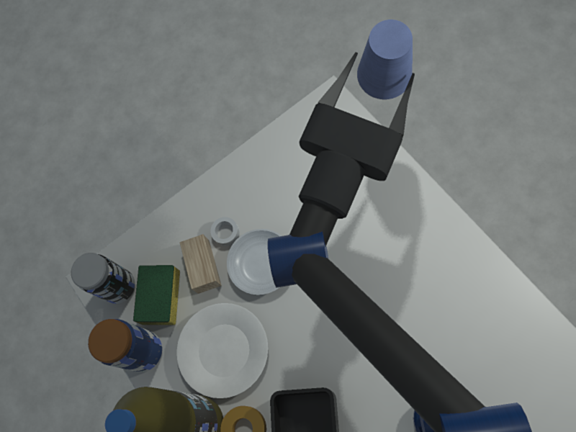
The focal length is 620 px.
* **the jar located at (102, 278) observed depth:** 95.7 cm.
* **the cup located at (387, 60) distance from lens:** 78.2 cm.
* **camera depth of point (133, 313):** 105.8 cm.
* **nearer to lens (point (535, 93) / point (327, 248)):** Point (327, 248).
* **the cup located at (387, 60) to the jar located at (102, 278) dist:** 53.3 cm.
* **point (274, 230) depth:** 106.8 cm.
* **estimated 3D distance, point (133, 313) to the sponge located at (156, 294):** 6.9 cm.
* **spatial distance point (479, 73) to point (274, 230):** 106.9 cm.
